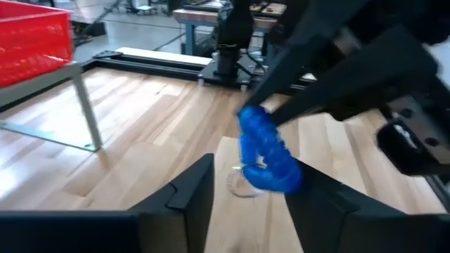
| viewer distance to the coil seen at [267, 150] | 8 cm |
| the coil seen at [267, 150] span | 3 cm |
